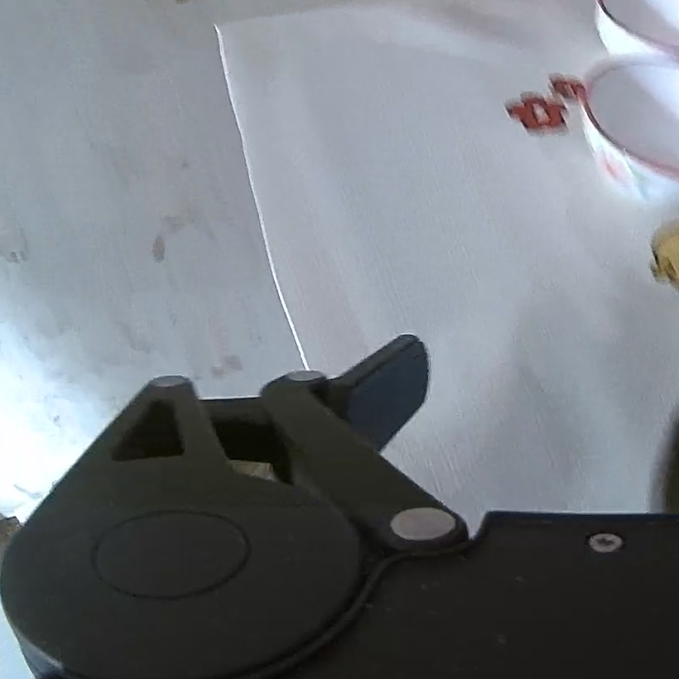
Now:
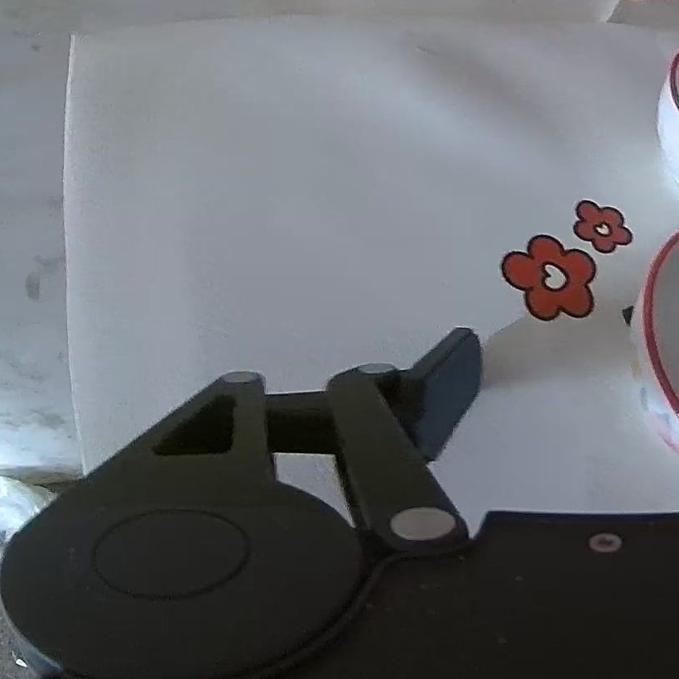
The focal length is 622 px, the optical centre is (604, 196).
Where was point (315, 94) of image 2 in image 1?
[382, 39]
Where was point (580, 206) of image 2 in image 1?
[552, 76]
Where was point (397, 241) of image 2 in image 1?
[443, 101]
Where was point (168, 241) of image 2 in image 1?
[306, 114]
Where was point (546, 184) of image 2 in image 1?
[530, 70]
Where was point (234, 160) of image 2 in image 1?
[340, 74]
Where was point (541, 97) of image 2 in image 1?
[522, 28]
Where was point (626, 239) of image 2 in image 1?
[584, 94]
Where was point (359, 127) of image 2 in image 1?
[412, 51]
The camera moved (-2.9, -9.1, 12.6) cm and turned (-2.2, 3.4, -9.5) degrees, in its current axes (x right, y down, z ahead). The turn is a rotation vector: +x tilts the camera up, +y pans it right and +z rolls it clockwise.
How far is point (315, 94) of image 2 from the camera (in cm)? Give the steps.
In image 1: (382, 39)
Lens distortion: too large to triangulate
Depth by eye ~ 20.1 cm
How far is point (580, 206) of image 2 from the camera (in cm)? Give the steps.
In image 1: (552, 76)
Lens distortion: small
With the camera's turn undone = (552, 76) rotated by (2.2, -3.4, 9.5) degrees = (537, 40)
Shift in y = 40 - 206 = -166 px
Pixels from centre = 40 - 196 = -156 px
Depth = (focal length * move down - pixels from centre * move ahead) / shift = (622 * (-9.1) - (-156) * 12.6) / (-166) = (-5660.2 - (-1965.6)) / (-166) = -3694.6 / (-166) = 22.3 cm
